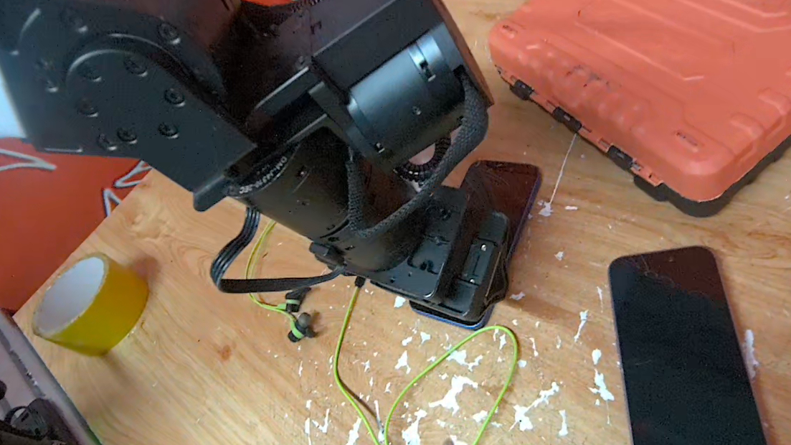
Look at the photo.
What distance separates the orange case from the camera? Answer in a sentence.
The orange case is at a depth of 36 centimeters.
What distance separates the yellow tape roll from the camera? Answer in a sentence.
The yellow tape roll is at a depth of 46 centimeters.
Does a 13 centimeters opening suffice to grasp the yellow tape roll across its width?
Yes
